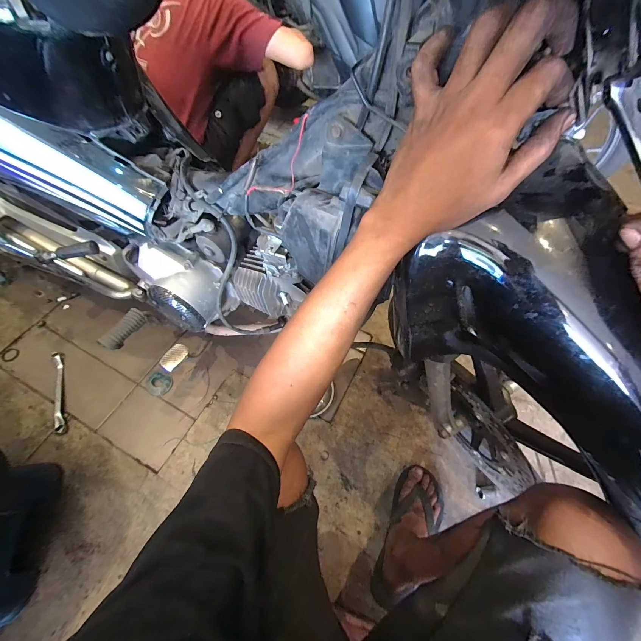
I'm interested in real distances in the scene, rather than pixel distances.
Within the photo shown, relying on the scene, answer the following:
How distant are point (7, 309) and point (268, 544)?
1137 mm

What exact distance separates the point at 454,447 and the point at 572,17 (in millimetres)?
815

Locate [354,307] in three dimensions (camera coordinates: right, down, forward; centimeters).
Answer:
(2.9, -1.1, 24.6)

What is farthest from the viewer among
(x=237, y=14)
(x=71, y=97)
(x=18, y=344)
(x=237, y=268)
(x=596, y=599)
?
(x=18, y=344)

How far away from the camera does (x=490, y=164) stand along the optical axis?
18.3 cm

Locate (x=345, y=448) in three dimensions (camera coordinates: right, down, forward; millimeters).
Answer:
(66, 338, 759)

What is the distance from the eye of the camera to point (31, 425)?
0.79 metres

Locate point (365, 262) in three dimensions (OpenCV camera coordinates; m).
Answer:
(0.036, -0.046, 0.232)

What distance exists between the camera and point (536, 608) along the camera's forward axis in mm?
292

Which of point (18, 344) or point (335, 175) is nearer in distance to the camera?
point (335, 175)

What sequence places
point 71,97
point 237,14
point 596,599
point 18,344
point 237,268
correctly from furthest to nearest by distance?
point 18,344 → point 237,14 → point 237,268 → point 71,97 → point 596,599

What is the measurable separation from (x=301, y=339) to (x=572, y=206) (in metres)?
0.23

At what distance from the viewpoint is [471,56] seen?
6.46 inches

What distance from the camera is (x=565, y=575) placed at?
284 mm

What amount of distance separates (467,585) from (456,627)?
1.85 inches

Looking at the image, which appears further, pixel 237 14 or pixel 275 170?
pixel 237 14

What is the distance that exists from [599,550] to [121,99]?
78.5cm

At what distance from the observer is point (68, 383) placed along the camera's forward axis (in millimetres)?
819

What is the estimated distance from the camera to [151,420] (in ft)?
2.58

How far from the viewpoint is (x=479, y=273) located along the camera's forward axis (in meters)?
0.23

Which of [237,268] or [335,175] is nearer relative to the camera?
[335,175]

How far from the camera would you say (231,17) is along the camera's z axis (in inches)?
31.37

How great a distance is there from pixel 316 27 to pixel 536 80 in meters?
1.37
